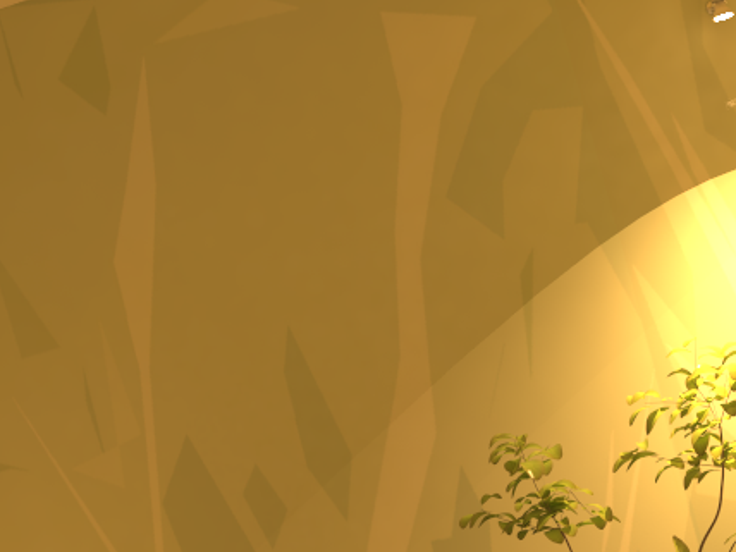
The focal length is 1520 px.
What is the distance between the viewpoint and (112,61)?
14.6ft

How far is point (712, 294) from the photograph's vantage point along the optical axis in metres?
3.94

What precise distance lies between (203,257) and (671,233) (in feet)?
4.26

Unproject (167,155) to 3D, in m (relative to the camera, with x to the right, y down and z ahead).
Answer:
(-0.55, -0.33, 4.37)

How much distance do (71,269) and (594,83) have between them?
156 centimetres

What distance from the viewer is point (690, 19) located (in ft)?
13.2

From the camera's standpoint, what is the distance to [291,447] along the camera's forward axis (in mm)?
4210

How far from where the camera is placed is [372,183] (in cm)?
421

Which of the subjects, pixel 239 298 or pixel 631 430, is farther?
pixel 239 298

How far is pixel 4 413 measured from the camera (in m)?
4.44

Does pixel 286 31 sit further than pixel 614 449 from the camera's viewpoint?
Yes

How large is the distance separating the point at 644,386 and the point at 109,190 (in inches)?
63.1

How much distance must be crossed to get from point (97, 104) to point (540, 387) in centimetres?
150

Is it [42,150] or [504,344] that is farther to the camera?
[42,150]

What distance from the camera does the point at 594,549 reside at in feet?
13.0

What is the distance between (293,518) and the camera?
419cm

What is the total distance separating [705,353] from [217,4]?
167 centimetres

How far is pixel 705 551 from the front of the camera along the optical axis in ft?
12.8

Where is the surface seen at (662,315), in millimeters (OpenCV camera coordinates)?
(777, 103, 3974)

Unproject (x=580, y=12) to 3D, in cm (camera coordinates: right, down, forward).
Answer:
(57, -70, 410)

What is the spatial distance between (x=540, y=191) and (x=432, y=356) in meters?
0.53
